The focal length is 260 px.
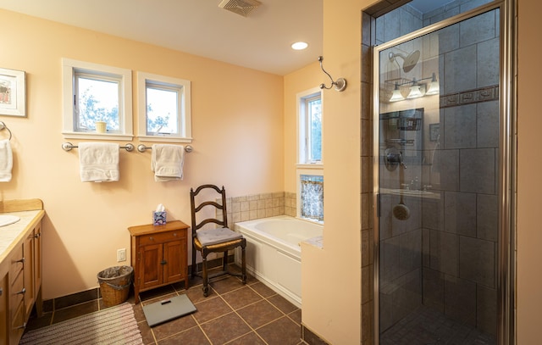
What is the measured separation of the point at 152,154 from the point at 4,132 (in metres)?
1.09

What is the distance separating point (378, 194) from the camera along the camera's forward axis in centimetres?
151

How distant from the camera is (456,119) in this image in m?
1.51

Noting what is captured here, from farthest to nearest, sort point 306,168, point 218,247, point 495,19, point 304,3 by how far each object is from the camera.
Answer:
point 306,168
point 218,247
point 304,3
point 495,19

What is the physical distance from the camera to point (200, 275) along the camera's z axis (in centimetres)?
295

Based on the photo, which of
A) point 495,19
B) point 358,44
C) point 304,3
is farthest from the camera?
point 304,3

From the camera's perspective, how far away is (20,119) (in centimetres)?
212

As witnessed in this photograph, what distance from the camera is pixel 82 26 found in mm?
2309

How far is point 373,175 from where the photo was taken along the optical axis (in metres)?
1.51

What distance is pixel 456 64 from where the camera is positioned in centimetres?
145

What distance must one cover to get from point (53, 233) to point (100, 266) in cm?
49

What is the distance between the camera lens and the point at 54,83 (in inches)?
88.1

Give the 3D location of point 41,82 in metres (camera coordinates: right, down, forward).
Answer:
(-1.92, -0.75, 2.19)

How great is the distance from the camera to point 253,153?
344cm

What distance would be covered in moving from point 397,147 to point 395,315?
1.05 meters

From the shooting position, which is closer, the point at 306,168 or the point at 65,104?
the point at 65,104

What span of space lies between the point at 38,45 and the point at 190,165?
162cm

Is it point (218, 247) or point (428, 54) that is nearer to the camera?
point (428, 54)

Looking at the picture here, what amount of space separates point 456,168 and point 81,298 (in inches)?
125

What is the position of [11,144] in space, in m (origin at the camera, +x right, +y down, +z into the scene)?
(-2.07, -0.22, 2.09)

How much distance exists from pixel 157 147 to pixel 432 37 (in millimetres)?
2392

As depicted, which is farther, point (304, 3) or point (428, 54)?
point (304, 3)

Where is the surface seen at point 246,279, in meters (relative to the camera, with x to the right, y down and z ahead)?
(-0.26, 1.13, 2.77)
